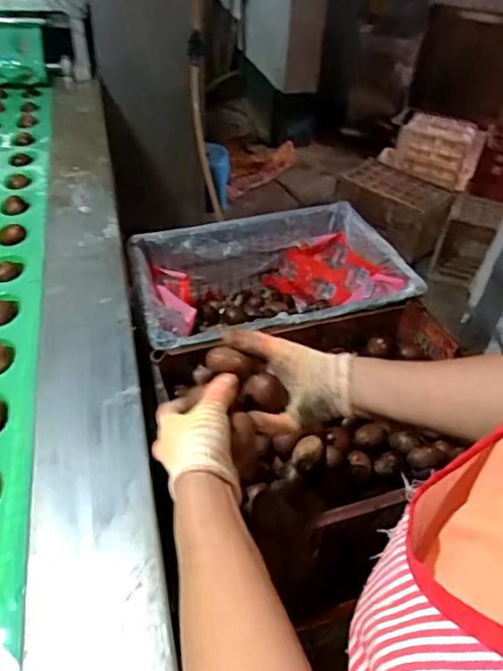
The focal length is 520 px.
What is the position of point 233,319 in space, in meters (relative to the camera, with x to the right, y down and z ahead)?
(-0.035, -0.030, 0.991)

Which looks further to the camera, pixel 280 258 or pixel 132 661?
pixel 280 258

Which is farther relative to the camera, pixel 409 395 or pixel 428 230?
pixel 428 230

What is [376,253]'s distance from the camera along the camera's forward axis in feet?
3.06

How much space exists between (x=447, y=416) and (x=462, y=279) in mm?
2015

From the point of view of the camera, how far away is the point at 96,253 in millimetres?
801

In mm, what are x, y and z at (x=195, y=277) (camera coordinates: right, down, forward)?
(-108, -111, 1012)

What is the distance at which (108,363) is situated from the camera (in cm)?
64.4

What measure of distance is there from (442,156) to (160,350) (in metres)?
2.18

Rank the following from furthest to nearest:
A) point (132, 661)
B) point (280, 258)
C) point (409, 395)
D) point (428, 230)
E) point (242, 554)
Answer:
1. point (428, 230)
2. point (280, 258)
3. point (409, 395)
4. point (132, 661)
5. point (242, 554)

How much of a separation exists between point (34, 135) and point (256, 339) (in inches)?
36.44

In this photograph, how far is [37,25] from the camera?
1287mm

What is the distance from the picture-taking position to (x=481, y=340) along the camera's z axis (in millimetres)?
1608

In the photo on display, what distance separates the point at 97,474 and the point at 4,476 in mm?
104

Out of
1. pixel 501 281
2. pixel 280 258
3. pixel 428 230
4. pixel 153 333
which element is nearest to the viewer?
pixel 153 333

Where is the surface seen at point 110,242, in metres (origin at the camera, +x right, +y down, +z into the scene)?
(-0.223, -0.147, 0.824)

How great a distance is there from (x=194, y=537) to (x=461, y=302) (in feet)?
6.92

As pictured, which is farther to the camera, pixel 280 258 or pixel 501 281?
pixel 501 281

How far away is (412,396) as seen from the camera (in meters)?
0.48

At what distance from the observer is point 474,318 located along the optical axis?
5.286 ft

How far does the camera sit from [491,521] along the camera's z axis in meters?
0.25

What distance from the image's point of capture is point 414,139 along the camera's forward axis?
2.43 m

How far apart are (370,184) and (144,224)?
39.02 inches
